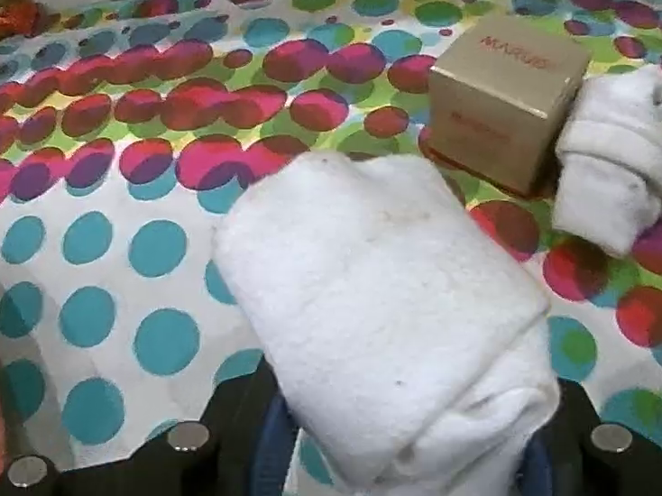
Do you know how wide the small beige box is? I need it in centimetres. -> Looks like 4.7 centimetres.
Distance from the small beige box seen at [500, 91] to the white towel seen at [399, 331]? I need it in centimetres. -> Around 11.0 centimetres, point to point.
Range to the white towel seen at [399, 331]? I need it in centimetres. -> The white towel seen at [399, 331] sits about 8.6 centimetres away.
